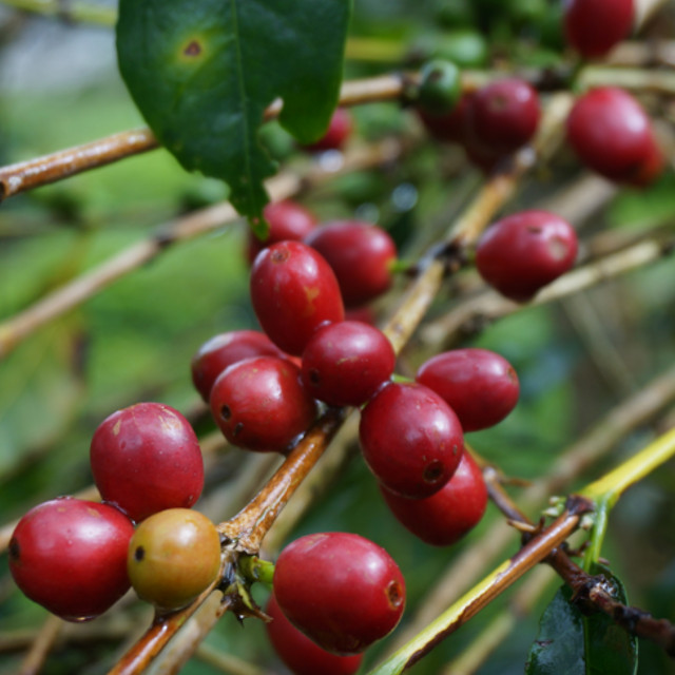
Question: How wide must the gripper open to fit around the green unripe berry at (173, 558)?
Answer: About 1.1 centimeters across.

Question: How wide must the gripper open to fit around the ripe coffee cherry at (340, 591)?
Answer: About 1.3 centimeters across.

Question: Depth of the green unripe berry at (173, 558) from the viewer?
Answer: Close to 13.0 centimeters.

